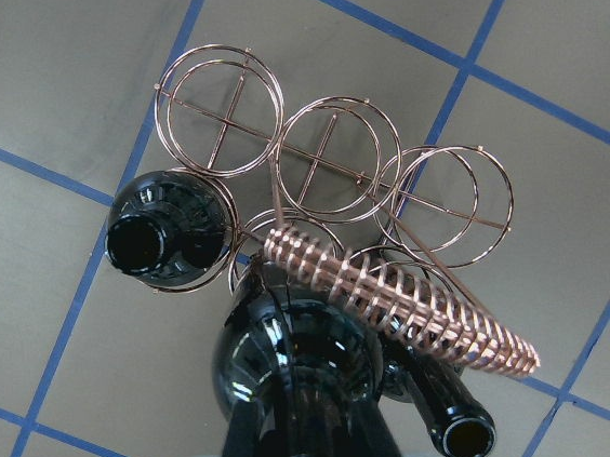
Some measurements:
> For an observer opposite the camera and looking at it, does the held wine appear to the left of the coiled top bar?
no
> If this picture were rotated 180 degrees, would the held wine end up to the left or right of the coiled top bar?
right
